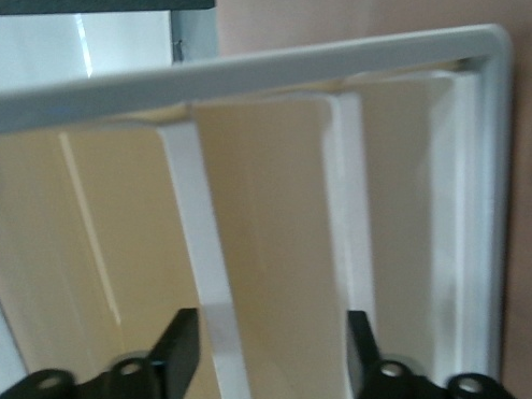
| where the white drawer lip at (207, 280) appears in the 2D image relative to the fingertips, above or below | Above. |
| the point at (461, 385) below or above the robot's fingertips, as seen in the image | Below. |
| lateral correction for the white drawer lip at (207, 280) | Left. |
